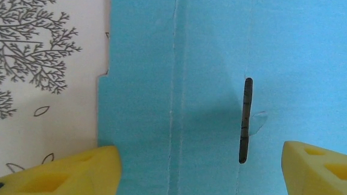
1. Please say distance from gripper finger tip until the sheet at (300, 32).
0.074 meters from the fingertips.
